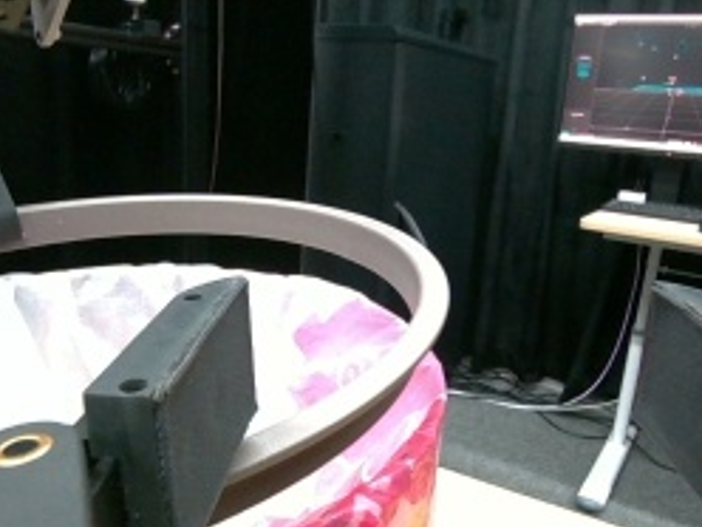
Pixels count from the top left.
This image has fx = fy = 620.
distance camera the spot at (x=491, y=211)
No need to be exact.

Its depth is about 210 cm.

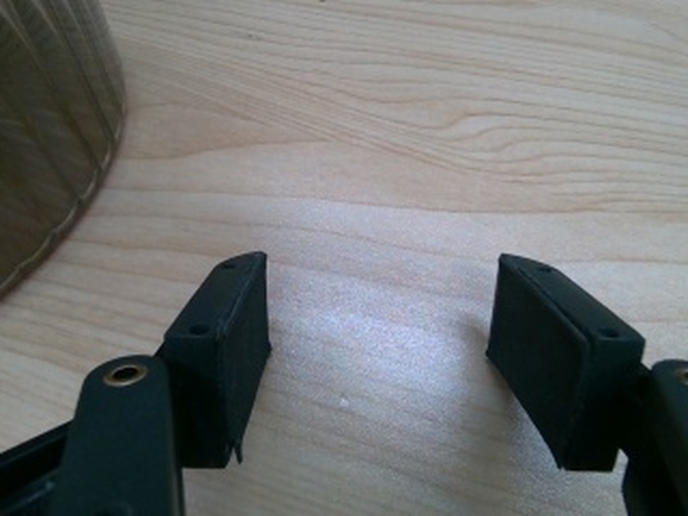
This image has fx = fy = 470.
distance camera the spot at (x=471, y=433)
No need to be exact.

Its depth is about 10 cm.

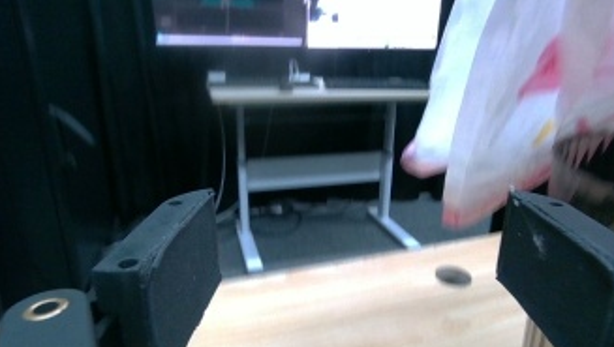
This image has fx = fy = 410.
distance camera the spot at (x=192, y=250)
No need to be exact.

Its depth is about 9 cm.

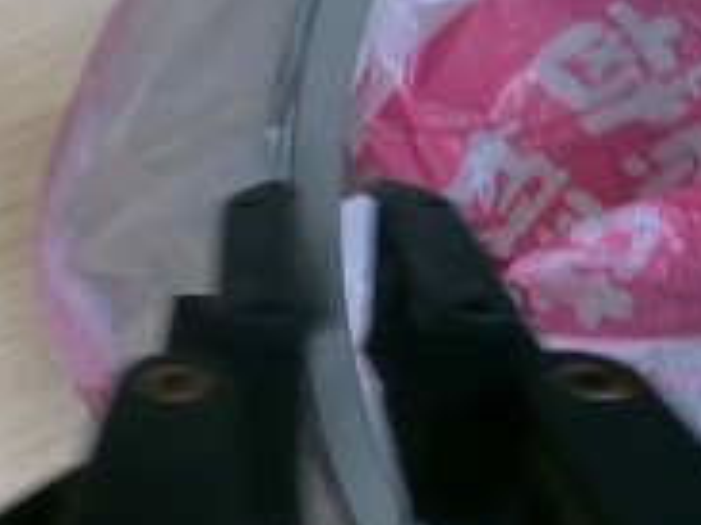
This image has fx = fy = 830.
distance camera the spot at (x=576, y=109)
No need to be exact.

Its depth is about 27 cm.

